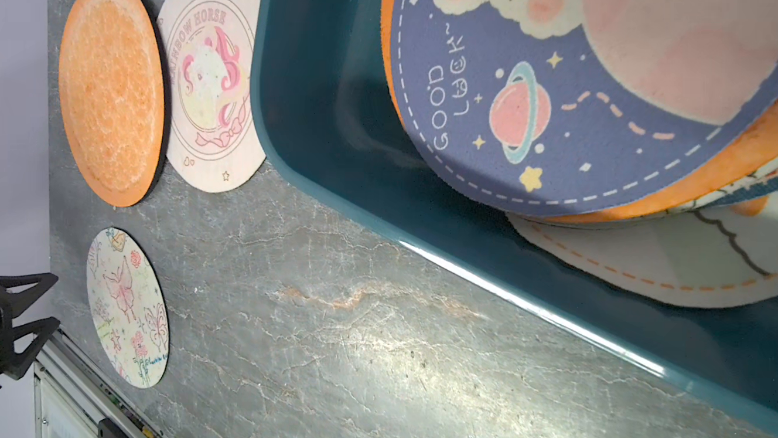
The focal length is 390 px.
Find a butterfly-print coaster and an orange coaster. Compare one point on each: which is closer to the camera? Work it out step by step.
Butterfly-print coaster: pixel (123, 291), depth ≈ 46.6 cm
Orange coaster: pixel (112, 86), depth ≈ 41.0 cm
Depths: 41.0 < 46.6
Closer to the camera: orange coaster
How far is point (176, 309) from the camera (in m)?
0.42
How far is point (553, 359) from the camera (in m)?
0.23
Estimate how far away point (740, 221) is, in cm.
17.4
